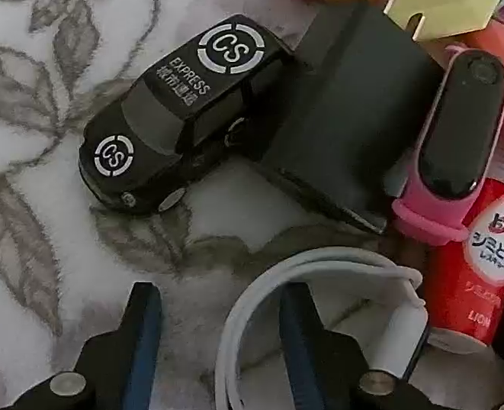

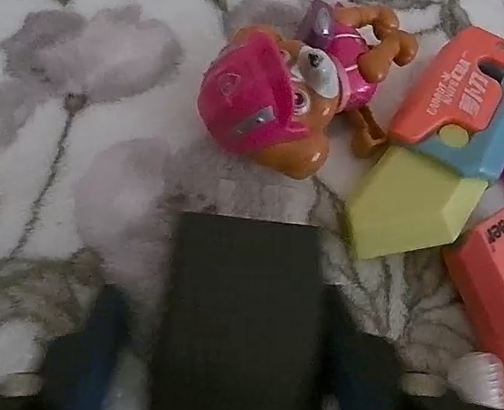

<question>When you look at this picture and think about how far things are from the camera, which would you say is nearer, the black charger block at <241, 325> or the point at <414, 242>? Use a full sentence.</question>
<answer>Weighing the black charger block at <241, 325> against the point at <414, 242> for camera distance, the nearer is the black charger block at <241, 325>.</answer>
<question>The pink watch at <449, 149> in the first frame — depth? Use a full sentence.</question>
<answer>In camera coordinates, the pink watch at <449, 149> in the first frame has a depth of 10.5 cm.</answer>
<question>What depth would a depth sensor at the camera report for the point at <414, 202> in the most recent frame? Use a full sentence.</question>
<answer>From the lens, the point at <414, 202> in the most recent frame is about 13.7 cm away.</answer>
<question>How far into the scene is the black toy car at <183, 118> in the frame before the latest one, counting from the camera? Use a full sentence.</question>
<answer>The camera is separated from the black toy car at <183, 118> in the frame before the latest one by 11.8 cm.</answer>
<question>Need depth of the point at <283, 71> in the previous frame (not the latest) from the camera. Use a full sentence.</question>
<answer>Relative to the camera, the point at <283, 71> in the previous frame (not the latest) sits at a depth of 12.7 cm.</answer>
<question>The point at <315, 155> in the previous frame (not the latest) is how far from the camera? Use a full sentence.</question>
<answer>The point at <315, 155> in the previous frame (not the latest) lies at roughly 10.8 cm from the camera.</answer>
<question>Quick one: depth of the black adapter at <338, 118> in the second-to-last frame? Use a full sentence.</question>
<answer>In camera coordinates, the black adapter at <338, 118> in the second-to-last frame has a depth of 10.9 cm.</answer>
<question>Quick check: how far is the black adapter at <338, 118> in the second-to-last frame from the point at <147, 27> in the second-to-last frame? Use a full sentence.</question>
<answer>Measured in 3D, the distance from the black adapter at <338, 118> in the second-to-last frame to the point at <147, 27> in the second-to-last frame is 8.4 cm.</answer>
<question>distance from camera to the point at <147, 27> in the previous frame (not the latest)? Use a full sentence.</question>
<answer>Looking through the camera, the point at <147, 27> in the previous frame (not the latest) is about 15.3 cm away.</answer>
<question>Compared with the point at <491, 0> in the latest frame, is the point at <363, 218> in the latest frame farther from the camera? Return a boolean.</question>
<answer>False</answer>
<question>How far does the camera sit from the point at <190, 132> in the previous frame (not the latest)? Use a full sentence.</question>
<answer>The camera sees the point at <190, 132> in the previous frame (not the latest) at a depth of 12.1 cm.</answer>
